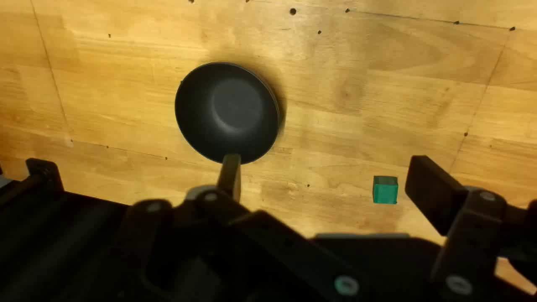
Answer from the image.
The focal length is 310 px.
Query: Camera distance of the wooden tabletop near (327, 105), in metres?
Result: Maybe 0.509 m.
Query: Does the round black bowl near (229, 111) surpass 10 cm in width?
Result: yes
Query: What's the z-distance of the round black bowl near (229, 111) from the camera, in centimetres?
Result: Roughly 55.2 cm.
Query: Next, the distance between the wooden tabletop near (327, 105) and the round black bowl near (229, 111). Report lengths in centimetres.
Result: Just about 17.4 cm.
